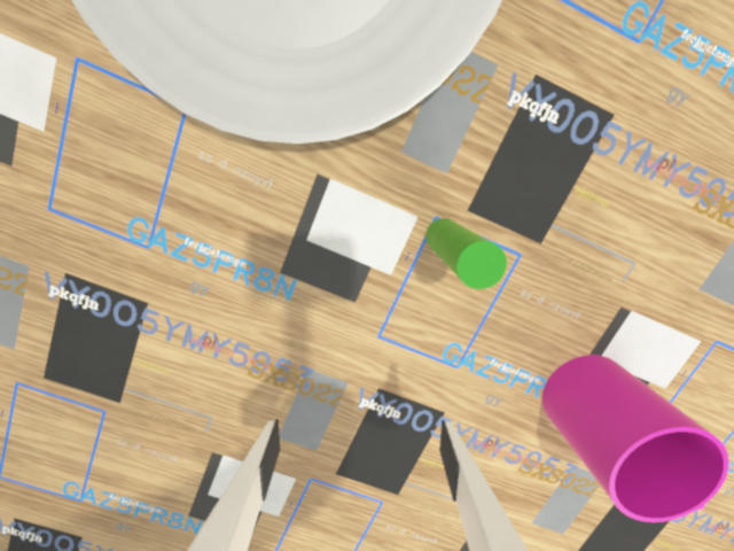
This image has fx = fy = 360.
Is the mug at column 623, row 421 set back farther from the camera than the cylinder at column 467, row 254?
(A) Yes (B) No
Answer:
(A) Yes
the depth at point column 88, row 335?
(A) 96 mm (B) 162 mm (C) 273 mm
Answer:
(C) 273 mm
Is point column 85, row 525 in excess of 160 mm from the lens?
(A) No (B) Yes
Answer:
(B) Yes
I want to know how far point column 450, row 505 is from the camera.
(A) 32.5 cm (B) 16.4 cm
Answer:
(A) 32.5 cm
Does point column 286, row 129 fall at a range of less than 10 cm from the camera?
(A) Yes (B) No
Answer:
(B) No
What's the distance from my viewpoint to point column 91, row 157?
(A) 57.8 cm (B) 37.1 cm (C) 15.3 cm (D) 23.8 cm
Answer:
(D) 23.8 cm
